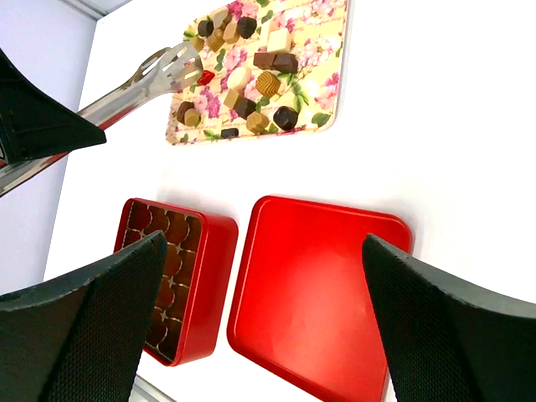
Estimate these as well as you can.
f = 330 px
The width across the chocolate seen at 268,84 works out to 31 mm.
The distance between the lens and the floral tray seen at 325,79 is 373 mm.
